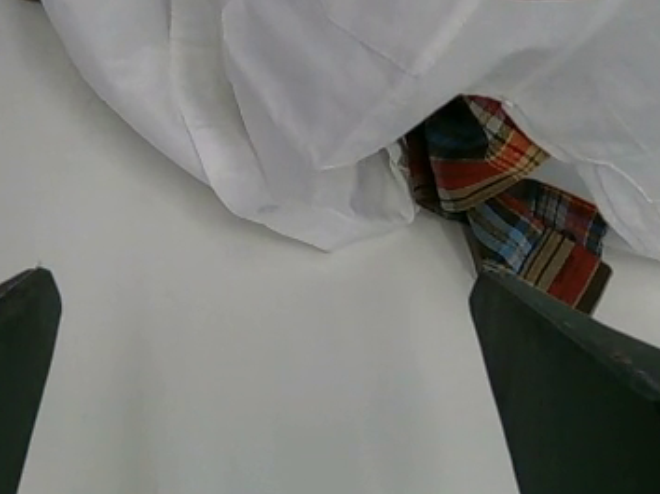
Euclidean the plaid hem located at (508,192)–the point at (545,401): 35.1 centimetres.
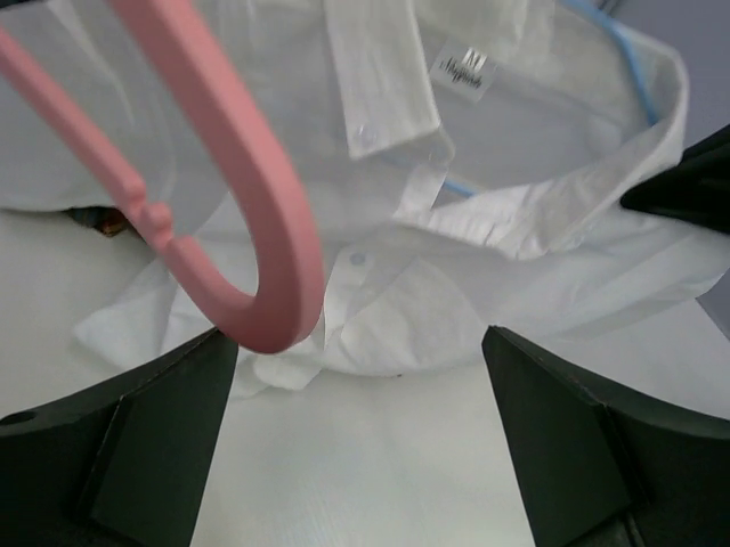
Euclidean the point at (305,409)–the point at (248,21): 33.8 centimetres.
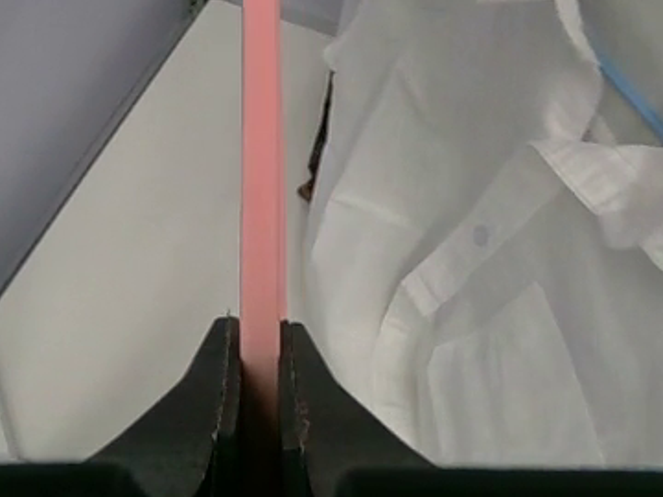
Euclidean the point at (645,70)–the white collared shirt located at (568,278): 10.4 centimetres.
